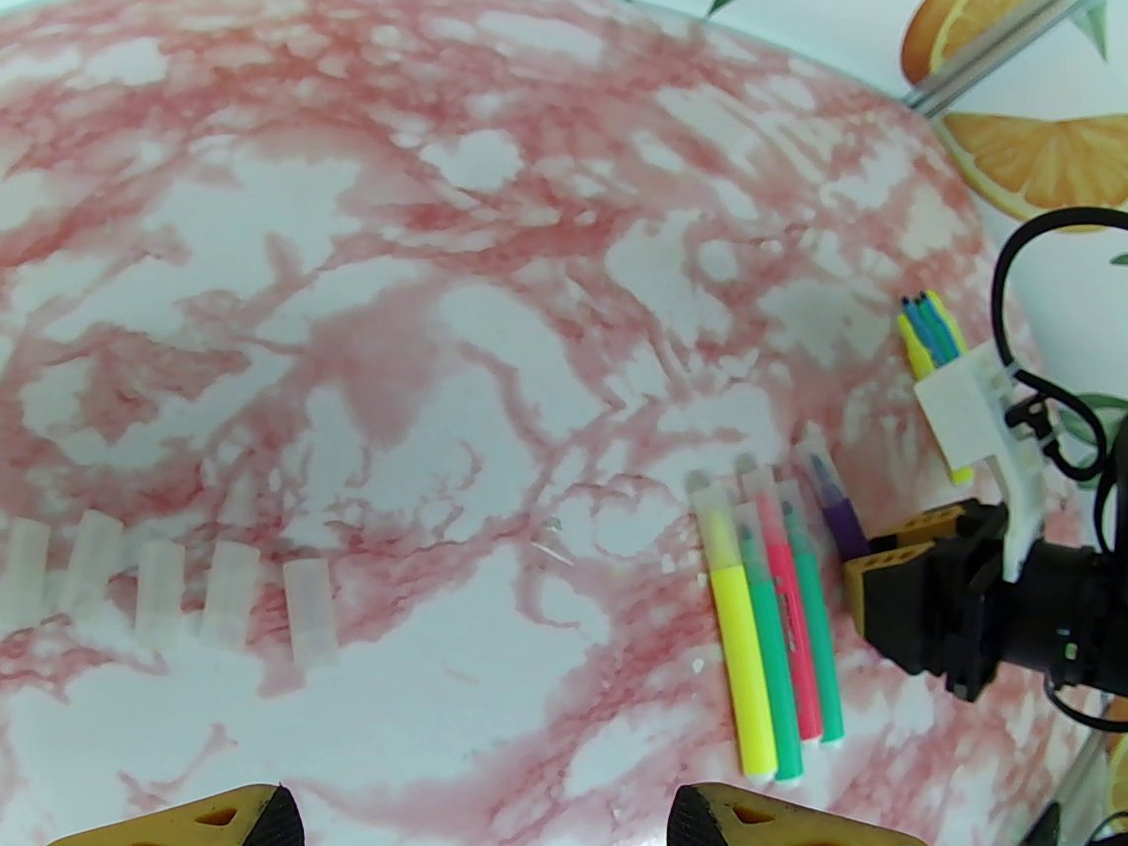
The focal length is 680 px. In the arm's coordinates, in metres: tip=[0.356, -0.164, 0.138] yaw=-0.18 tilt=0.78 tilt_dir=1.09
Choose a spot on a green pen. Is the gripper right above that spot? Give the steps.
Green pen: pixel (791, 499)
Where the gripper would land: (335, 725)
Error right in the image: about 0.201 m
Error up in the image: about 0.091 m
Image right, in the arm's axes = (cos(yaw), sin(yaw)) = (cos(-0.18), sin(-0.18)) = (0.984, -0.179)
Image up, in the arm's axes = (-sin(yaw), cos(yaw)) = (0.179, 0.984)
Move = error right * image right + error up * image up = 0.201 * (0.984, -0.179) + 0.091 * (0.179, 0.984) = (0.214, 0.054) m
Target = tip + move = (0.356, -0.164) + (0.214, 0.054) = (0.570, -0.110) m
Length of the move = sqrt(0.214^2 + 0.054^2) = 0.221 m
Lined up (within 0.02 m)? 0.221 >= 0.02, so no
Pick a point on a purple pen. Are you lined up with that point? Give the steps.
Purple pen: pixel (839, 513)
Where the gripper would land: (335, 725)
Error right in the image: about 0.241 m
Error up in the image: about 0.089 m
Image right, in the arm's axes = (cos(yaw), sin(yaw)) = (cos(-0.18), sin(-0.18)) = (0.984, -0.179)
Image up, in the arm's axes = (-sin(yaw), cos(yaw)) = (0.179, 0.984)
Move = error right * image right + error up * image up = 0.241 * (0.984, -0.179) + 0.089 * (0.179, 0.984) = (0.253, 0.044) m
Target = tip + move = (0.356, -0.164) + (0.253, 0.044) = (0.609, -0.120) m
Length of the move = sqrt(0.253^2 + 0.044^2) = 0.257 m
Lined up (within 0.02 m)? 0.257 >= 0.02, so no
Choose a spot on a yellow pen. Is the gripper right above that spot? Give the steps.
Yellow pen: pixel (747, 682)
Where the gripper would land: (335, 725)
Error right in the image: about 0.166 m
Error up in the image: about 0.010 m
Image right, in the arm's axes = (cos(yaw), sin(yaw)) = (cos(-0.18), sin(-0.18)) = (0.984, -0.179)
Image up, in the arm's axes = (-sin(yaw), cos(yaw)) = (0.179, 0.984)
Move = error right * image right + error up * image up = 0.166 * (0.984, -0.179) + 0.010 * (0.179, 0.984) = (0.165, -0.020) m
Target = tip + move = (0.356, -0.164) + (0.165, -0.020) = (0.521, -0.184) m
Length of the move = sqrt(0.165^2 + (-0.020)^2) = 0.166 m
Lined up (within 0.02 m)? 0.166 >= 0.02, so no
